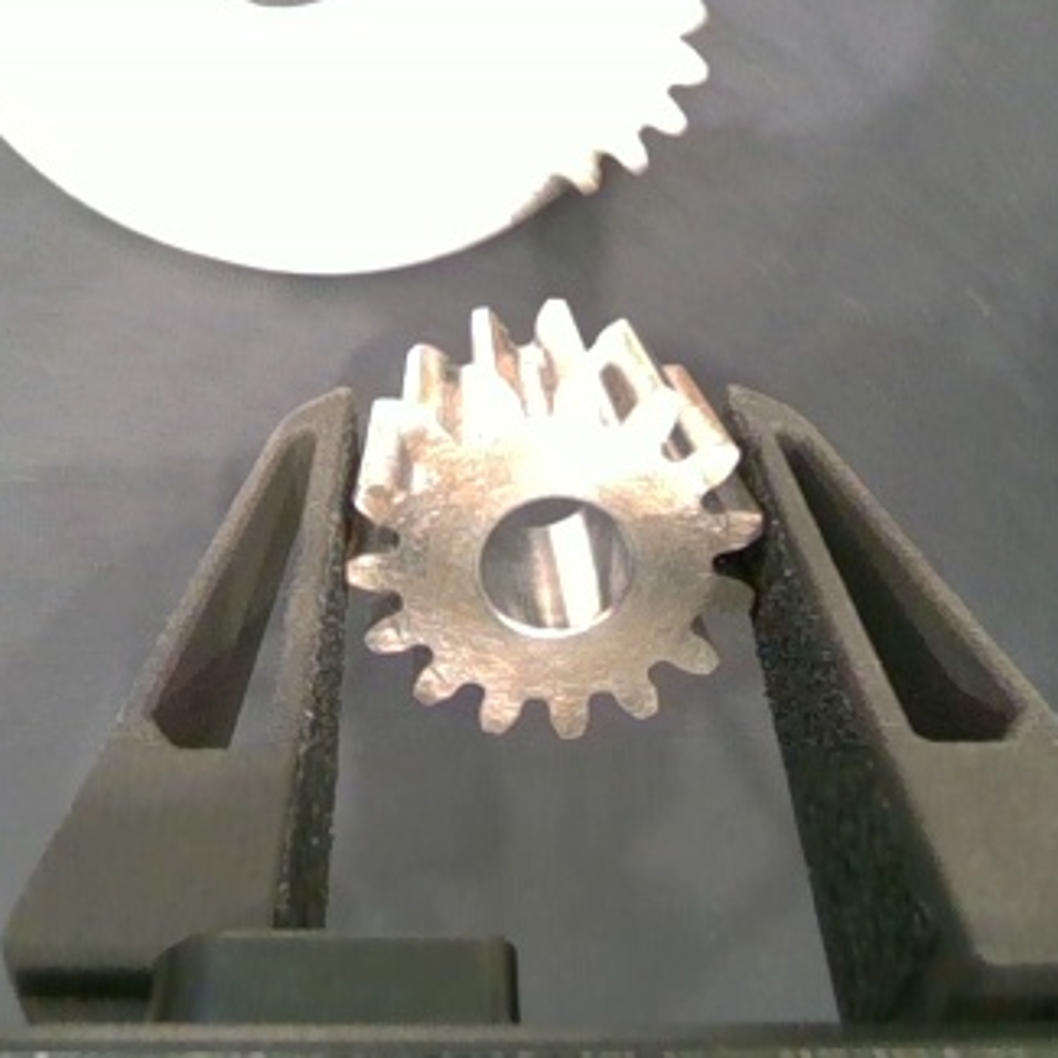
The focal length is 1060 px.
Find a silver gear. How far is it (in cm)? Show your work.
Pixel: (529, 467)
Endpoints: (361, 461), (720, 581)
Span in pixels = √((720 − 361)² + (581 − 461)²) = 379 px
Actual span ≈ 3.7 cm
Depth = focal length × actual span / span in pixels = 1060 × 3.7 / 379 = 10.3 cm
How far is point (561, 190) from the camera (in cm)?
19.1
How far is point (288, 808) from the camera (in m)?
0.071
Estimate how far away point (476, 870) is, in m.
0.229
